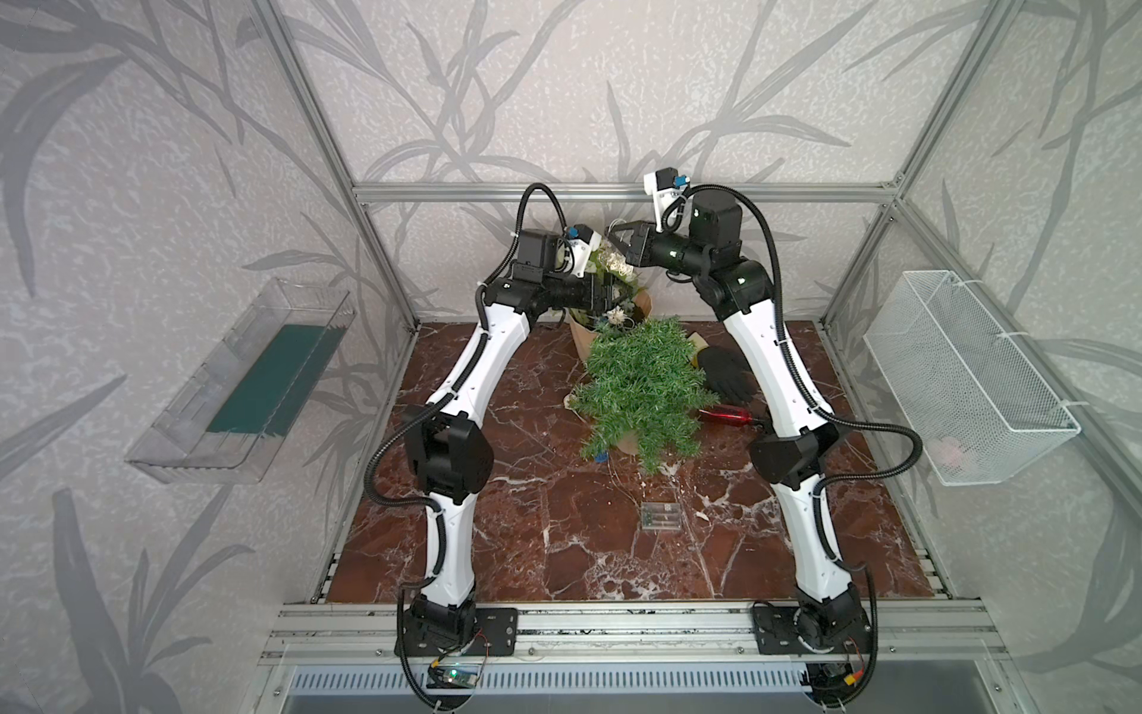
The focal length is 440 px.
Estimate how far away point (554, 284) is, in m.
0.74
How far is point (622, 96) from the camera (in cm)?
84.0
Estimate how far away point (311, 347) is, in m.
0.68
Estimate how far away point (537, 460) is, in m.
0.97
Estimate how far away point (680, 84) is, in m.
0.82
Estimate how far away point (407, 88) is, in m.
0.82
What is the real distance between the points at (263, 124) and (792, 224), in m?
1.08
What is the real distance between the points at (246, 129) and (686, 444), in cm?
93.0
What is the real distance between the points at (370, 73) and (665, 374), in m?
0.76
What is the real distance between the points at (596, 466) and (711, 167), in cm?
69.6
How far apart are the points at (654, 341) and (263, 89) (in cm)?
78.4
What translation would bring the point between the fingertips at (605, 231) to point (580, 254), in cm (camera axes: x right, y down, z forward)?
-4.5, 3.1, 3.8
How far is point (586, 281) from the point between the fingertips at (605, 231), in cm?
8.9
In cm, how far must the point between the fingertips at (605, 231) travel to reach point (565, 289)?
11.9
